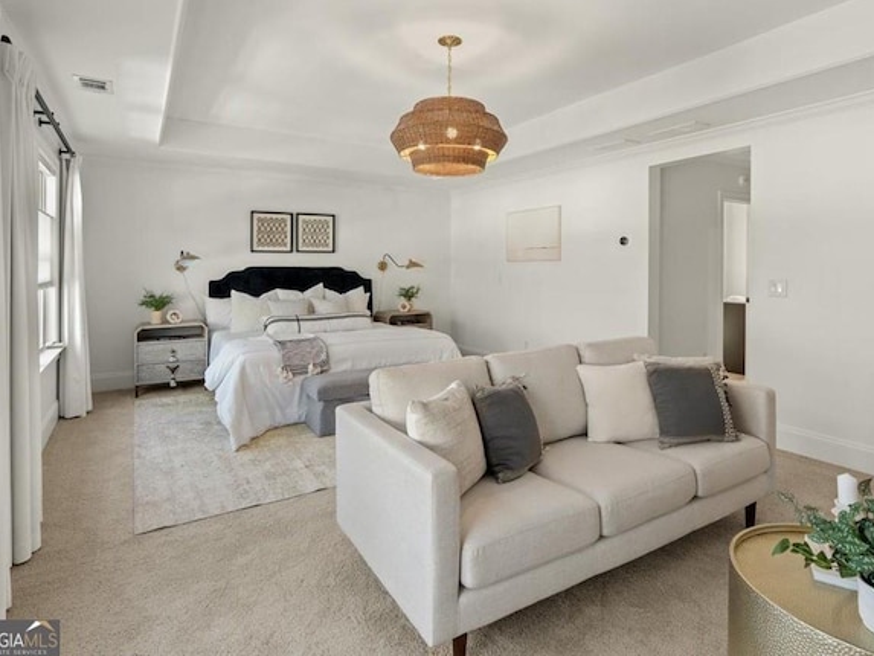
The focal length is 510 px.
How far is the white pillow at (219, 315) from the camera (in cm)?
564.8
